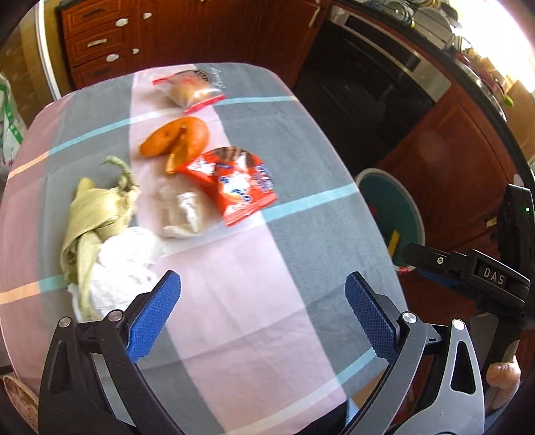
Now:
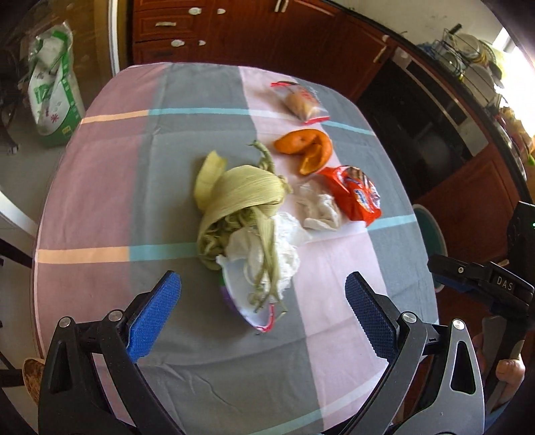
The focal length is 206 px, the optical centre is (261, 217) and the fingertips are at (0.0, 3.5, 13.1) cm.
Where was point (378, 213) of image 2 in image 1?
[265, 199]
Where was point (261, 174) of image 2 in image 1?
[96, 196]
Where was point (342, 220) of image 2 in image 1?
[209, 220]
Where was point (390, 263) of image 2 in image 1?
[307, 259]
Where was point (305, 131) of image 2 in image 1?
[170, 124]
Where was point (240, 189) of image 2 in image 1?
[76, 218]
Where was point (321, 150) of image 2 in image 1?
[186, 140]
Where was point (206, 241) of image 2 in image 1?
[64, 271]
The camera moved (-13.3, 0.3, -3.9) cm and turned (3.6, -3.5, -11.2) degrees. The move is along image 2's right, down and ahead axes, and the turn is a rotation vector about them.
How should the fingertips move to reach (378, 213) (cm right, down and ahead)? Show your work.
Same point in image 1: (265, 199)
Lens distortion: too large to triangulate
Depth ≈ 24.2 cm
Right of the camera ≈ 15.5 cm
Down from the camera ≈ -0.6 cm
From the fingertips = (right, down, depth) - fingertips = (15.5, -0.6, 24.2) - (0.0, 3.5, 13.1) = (15.5, -4.1, 11.1) cm
Between the fingers? no
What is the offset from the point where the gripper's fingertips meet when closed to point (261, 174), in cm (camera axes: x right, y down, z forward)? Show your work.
Same point in image 1: (96, 196)
Lens distortion: too large to triangulate
Depth ≈ 18.6 cm
Right of the camera = (x - centre x) · depth / focal length = (261 - 261) · 18.6 / 206 = 0.0 cm
Down from the camera = (y - centre y) · depth / focal length = (174 - 217) · 18.6 / 206 = -3.9 cm
From the fingertips = (right, down, depth) - fingertips = (0.0, -3.9, 18.6) - (0.0, 3.5, 13.1) = (0.0, -7.4, 5.5) cm
Between the fingers? no
